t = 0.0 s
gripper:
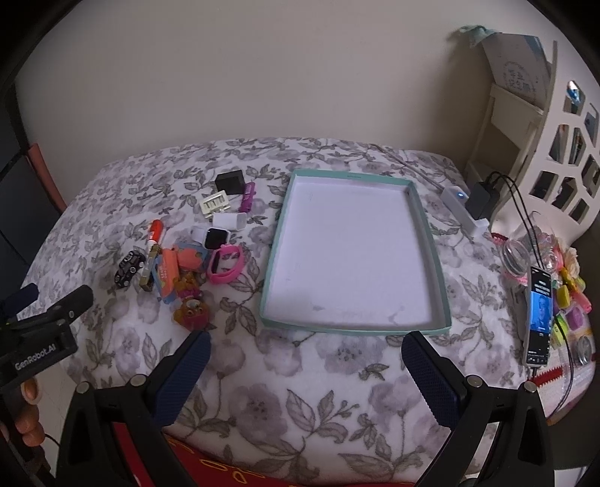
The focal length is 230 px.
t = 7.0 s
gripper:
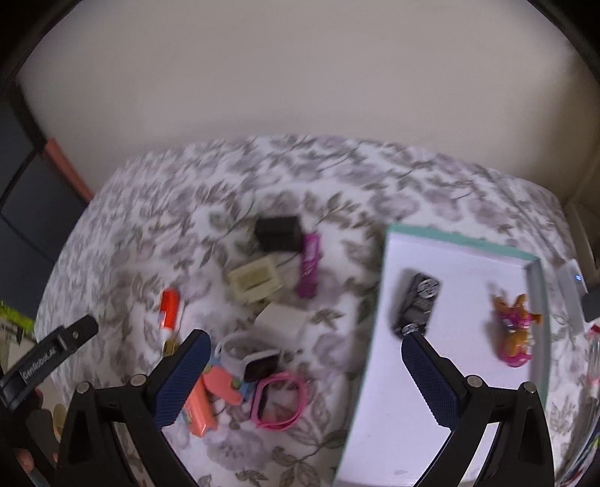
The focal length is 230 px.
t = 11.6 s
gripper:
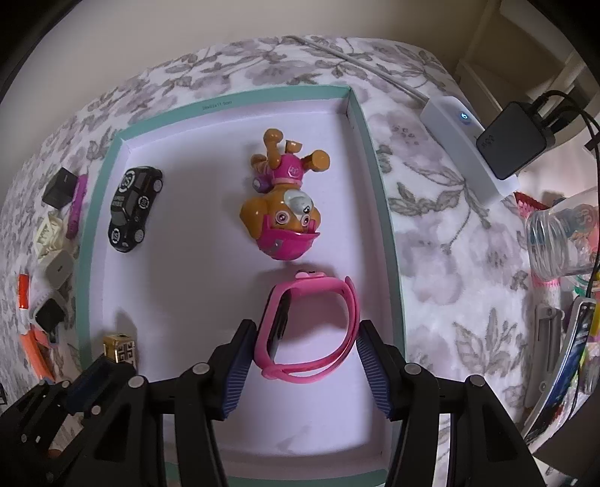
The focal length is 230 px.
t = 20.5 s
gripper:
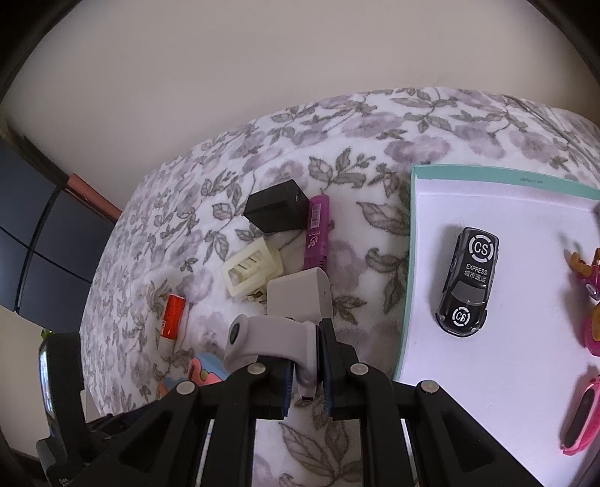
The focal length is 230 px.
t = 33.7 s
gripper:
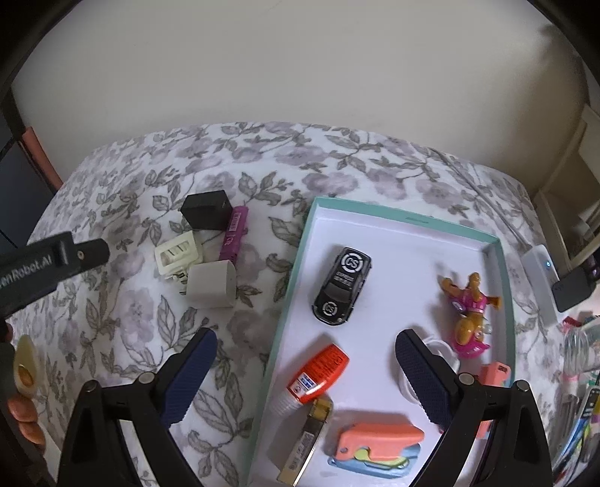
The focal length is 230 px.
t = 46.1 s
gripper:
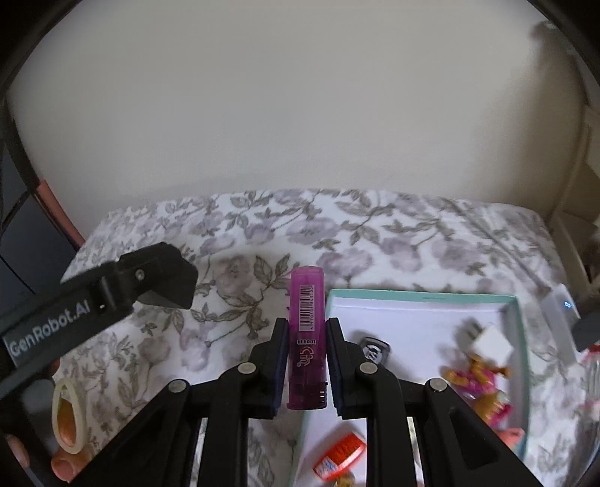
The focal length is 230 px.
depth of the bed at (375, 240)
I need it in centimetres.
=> 30.9
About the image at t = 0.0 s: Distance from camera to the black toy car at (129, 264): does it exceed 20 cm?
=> Yes.
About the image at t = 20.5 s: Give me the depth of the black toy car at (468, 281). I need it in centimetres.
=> 11.0
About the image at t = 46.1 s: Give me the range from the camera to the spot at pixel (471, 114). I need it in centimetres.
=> 23.5
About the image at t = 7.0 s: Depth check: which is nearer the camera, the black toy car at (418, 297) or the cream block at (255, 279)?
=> black toy car
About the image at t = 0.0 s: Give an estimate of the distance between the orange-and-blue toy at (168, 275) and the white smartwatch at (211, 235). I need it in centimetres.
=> 8.5
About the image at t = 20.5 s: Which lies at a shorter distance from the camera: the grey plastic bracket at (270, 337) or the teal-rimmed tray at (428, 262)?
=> grey plastic bracket
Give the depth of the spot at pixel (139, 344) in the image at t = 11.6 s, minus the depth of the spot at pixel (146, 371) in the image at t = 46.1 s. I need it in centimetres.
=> -10.5
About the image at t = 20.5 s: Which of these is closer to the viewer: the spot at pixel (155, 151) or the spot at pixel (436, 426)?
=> spot at pixel (436, 426)
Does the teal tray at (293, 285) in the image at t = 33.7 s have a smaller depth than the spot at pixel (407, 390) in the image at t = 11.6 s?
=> No.
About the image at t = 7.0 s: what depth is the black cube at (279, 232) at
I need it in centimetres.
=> 24.9
